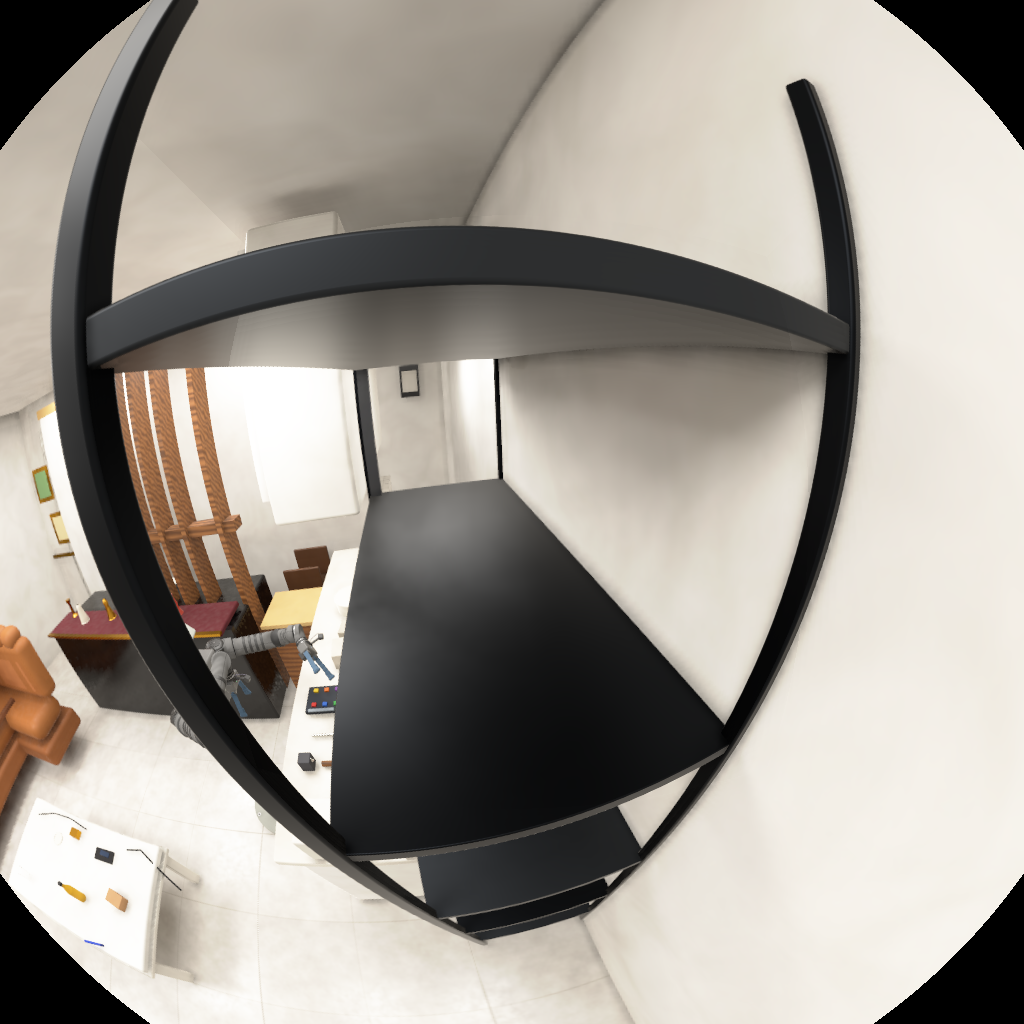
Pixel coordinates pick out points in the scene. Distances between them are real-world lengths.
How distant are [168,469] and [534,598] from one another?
8.803ft

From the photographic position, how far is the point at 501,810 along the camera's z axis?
33.5cm

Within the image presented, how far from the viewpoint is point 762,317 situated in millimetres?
169

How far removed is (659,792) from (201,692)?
0.775 meters

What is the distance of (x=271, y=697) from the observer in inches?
90.82

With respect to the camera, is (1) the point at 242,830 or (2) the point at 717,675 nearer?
(2) the point at 717,675

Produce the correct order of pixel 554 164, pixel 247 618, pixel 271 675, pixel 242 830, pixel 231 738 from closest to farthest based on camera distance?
1. pixel 231 738
2. pixel 554 164
3. pixel 242 830
4. pixel 247 618
5. pixel 271 675

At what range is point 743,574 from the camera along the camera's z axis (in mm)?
384

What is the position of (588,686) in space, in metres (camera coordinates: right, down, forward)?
(0.114, 0.261, 0.516)

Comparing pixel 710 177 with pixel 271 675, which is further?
pixel 271 675

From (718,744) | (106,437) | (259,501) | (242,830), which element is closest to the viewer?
(106,437)

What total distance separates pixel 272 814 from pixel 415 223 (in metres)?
2.197

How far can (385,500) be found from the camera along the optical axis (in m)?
1.313

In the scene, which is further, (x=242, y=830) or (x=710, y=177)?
(x=242, y=830)

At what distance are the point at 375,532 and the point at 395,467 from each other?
2667mm

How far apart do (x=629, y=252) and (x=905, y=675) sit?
384 mm

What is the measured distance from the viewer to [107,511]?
10.6cm

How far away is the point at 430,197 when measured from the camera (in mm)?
1225

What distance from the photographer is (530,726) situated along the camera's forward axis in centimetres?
45.3

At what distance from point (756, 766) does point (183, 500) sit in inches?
126.04

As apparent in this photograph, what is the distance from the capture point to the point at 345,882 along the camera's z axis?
100.4 centimetres

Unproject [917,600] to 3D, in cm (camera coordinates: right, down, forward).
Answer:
(32.7, 7.1, 17.1)

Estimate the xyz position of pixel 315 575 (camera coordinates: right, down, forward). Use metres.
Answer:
(-1.747, 0.565, 3.018)
